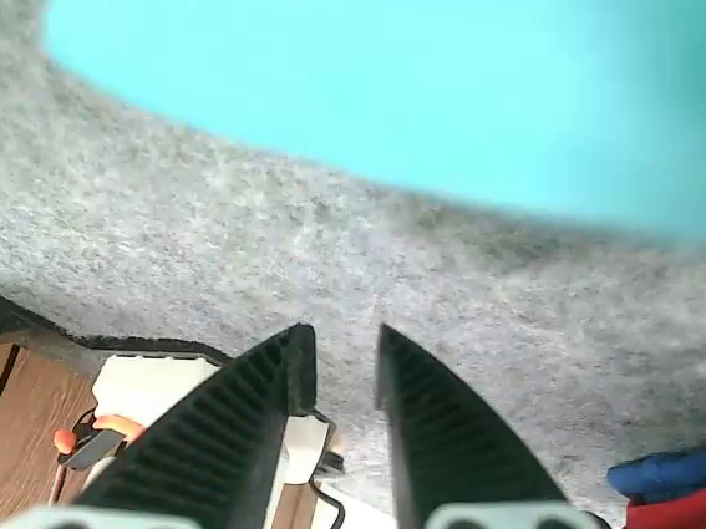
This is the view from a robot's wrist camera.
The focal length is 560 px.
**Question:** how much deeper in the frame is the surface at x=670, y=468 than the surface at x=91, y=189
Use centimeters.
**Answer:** 4.0

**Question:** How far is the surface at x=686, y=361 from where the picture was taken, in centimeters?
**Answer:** 15.2

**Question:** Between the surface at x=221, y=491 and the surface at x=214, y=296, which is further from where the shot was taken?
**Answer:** surface at x=214, y=296

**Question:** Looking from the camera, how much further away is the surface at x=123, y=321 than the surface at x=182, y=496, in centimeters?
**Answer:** 13.1

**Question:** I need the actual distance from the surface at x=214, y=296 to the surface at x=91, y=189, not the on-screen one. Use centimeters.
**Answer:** 5.1

